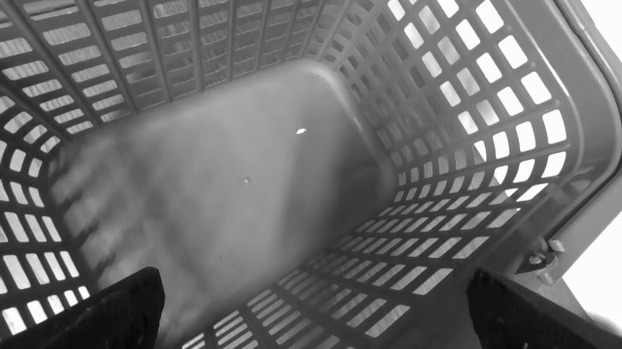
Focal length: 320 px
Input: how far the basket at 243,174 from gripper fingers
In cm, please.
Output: 27.2
